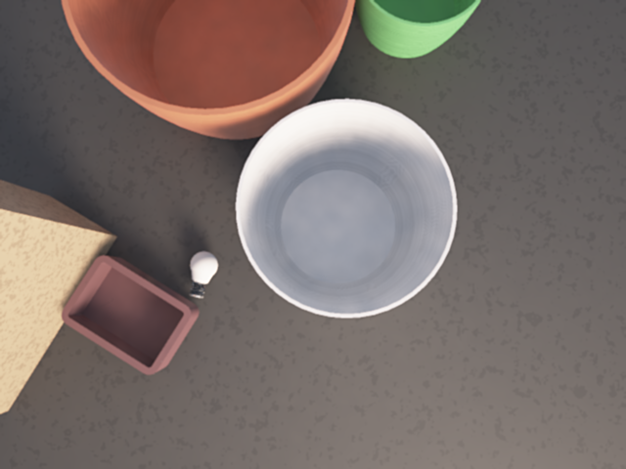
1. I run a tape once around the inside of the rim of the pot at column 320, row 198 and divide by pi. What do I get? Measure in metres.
0.149 m.
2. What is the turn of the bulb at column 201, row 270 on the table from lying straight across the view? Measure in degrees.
77°.
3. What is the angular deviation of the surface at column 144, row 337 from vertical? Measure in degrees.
90°.
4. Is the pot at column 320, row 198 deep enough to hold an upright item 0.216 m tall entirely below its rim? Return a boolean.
False
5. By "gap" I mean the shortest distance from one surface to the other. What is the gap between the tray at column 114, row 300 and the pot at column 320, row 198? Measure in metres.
0.084 m.
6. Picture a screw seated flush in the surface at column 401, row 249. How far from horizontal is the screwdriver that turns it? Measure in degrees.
16°.
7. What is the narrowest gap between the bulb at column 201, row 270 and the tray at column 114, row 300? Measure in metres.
0.006 m.
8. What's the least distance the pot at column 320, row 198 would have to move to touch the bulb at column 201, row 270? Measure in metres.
0.055 m.
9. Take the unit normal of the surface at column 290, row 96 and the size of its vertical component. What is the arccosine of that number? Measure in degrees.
88°.
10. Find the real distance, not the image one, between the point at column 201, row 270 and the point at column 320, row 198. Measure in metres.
0.128 m.
